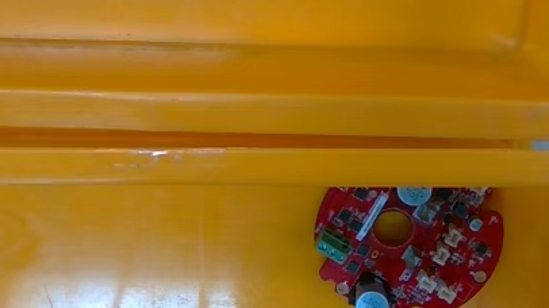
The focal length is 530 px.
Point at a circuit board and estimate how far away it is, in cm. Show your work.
Location: (446, 249)
Edge pixels: (323, 254), (499, 254)
Apparent size = 499 - 323 = 176 px
Physical size ≈ 8.6 cm
Depth = focal length × physical size / apparent size = 530 × 8.6 / 176 = 25.9 cm
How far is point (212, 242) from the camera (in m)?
0.274
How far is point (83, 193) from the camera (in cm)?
26.7
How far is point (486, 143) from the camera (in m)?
0.193
